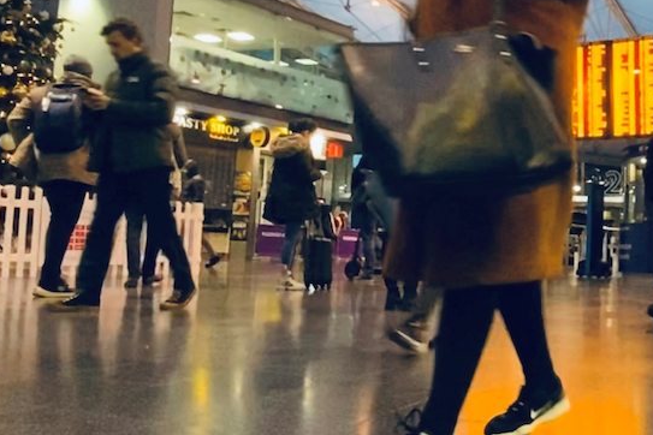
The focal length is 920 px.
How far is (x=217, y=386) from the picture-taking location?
123 inches

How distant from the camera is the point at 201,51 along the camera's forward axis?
20.4 metres

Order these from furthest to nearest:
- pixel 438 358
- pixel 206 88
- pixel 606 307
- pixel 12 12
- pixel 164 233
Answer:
pixel 206 88, pixel 12 12, pixel 606 307, pixel 164 233, pixel 438 358

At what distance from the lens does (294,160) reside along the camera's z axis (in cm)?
841

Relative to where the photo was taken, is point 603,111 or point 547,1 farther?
point 603,111

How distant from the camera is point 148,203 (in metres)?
5.83

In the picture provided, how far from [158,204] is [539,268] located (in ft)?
13.8

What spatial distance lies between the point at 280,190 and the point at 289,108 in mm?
14810

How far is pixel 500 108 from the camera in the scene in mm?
1648

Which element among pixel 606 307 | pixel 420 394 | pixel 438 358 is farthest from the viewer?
pixel 606 307

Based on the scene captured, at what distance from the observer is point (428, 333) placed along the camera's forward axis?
4283mm

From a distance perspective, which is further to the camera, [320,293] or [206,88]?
[206,88]

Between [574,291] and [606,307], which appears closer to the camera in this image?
[606,307]

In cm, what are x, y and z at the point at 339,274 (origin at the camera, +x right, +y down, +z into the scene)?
(19, 80, 1281)

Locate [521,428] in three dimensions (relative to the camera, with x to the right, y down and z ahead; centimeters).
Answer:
(51, 56, 239)

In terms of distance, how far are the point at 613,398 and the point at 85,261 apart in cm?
360

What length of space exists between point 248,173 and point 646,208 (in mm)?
9958

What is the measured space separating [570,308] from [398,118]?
6.18m

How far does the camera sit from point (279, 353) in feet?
13.2

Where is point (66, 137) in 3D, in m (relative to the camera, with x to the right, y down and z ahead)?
(-1.73, -0.54, 6.33)

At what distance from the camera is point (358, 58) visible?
69.1 inches

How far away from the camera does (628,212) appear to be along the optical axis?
1849cm

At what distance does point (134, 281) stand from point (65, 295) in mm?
1618
